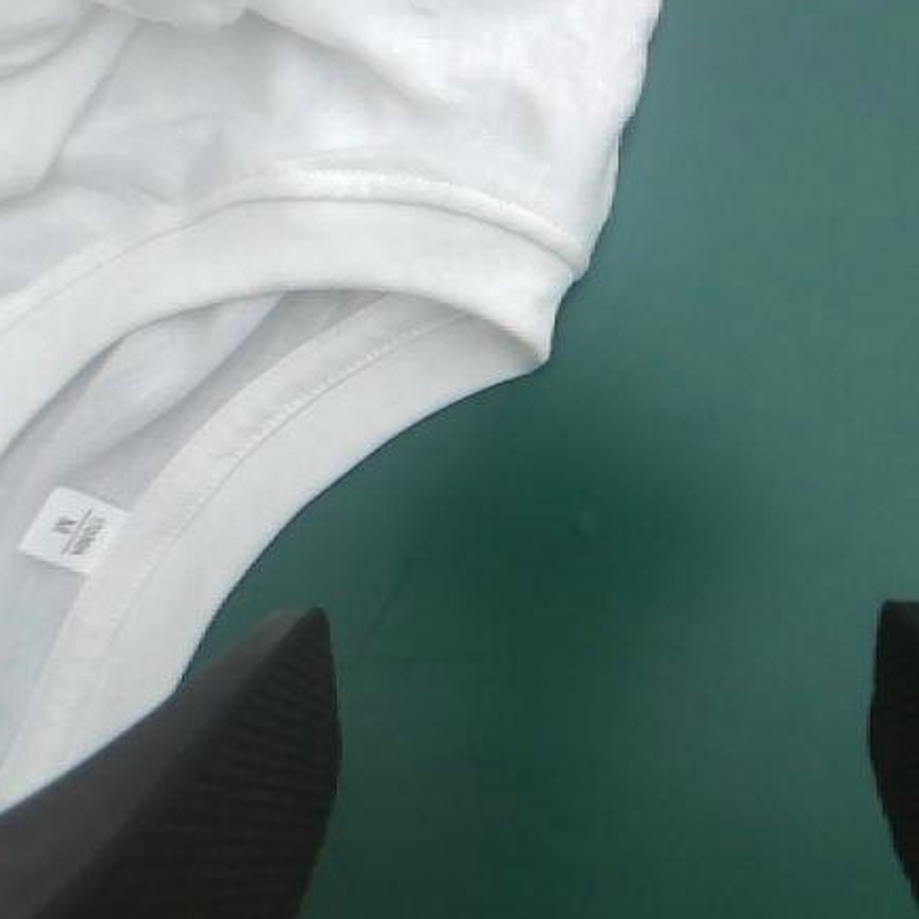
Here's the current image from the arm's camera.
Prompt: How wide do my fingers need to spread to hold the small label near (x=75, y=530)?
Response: ~15 millimeters

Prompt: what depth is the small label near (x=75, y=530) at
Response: ~223 millimeters

